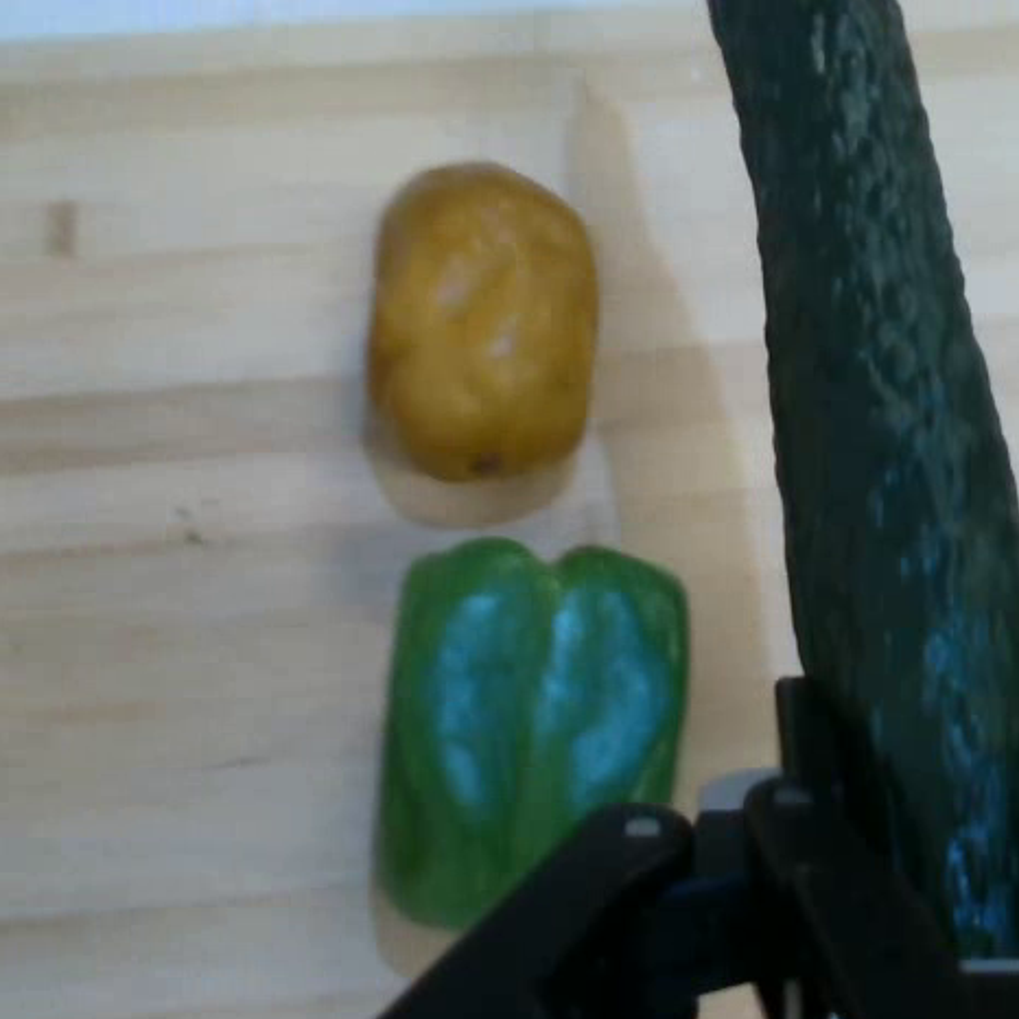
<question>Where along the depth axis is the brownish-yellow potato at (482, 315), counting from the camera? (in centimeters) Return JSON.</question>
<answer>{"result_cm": 32.4}</answer>
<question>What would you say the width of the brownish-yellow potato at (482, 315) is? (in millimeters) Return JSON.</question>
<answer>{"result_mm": 57}</answer>
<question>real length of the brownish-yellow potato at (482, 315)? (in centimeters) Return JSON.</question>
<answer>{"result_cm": 8.5}</answer>
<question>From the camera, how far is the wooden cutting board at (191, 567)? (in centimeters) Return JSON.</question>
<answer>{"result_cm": 34.8}</answer>
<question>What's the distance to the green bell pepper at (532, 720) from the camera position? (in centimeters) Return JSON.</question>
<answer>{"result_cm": 25.9}</answer>
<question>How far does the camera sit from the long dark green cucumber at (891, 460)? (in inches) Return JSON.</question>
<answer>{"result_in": 6.6}</answer>
